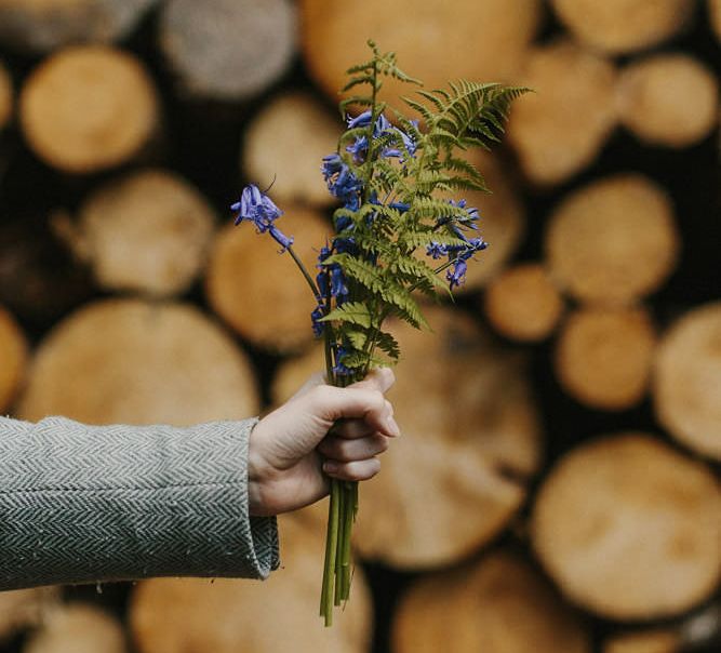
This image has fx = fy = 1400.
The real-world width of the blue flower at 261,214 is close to 0.026 meters.
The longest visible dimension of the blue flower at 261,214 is 0.043 meters.
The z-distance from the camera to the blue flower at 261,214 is 0.853 meters.
